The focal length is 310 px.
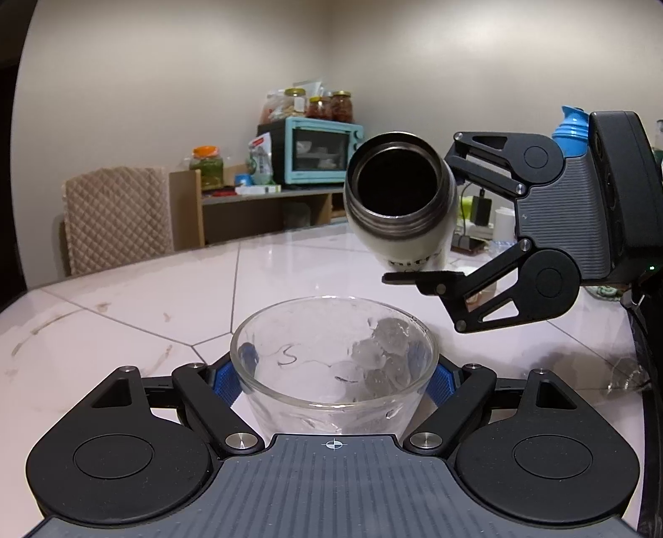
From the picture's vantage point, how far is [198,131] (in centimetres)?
118.1

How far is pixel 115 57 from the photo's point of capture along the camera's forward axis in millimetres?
817

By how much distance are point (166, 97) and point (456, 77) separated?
1.18 meters

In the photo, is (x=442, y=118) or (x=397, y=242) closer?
(x=397, y=242)

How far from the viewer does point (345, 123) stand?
4.375 ft

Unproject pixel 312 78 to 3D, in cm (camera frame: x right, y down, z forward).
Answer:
(-10.3, -102.0, 146.8)

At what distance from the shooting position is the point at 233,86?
3.999ft

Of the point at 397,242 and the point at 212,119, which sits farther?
the point at 212,119

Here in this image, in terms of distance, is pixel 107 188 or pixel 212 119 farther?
pixel 212 119

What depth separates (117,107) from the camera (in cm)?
90.7

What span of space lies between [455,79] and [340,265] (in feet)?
3.38

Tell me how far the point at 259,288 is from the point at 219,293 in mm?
54

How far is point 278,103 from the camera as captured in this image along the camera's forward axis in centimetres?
123.3

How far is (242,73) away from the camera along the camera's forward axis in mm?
1224

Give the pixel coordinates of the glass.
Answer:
(333,367)

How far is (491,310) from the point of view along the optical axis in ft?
0.55

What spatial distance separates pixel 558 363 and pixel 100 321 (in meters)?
0.49

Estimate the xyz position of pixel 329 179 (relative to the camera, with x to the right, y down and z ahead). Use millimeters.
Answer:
(-10, -401, 1372)
